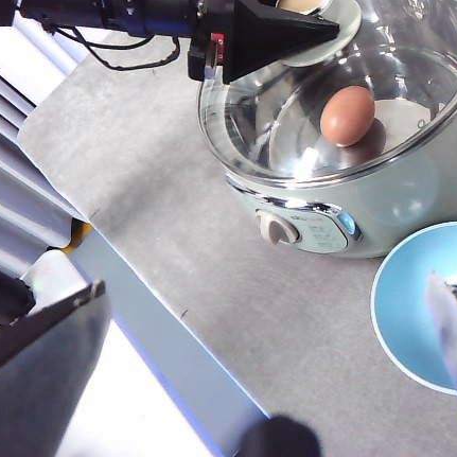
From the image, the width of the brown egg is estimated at 2 inches.
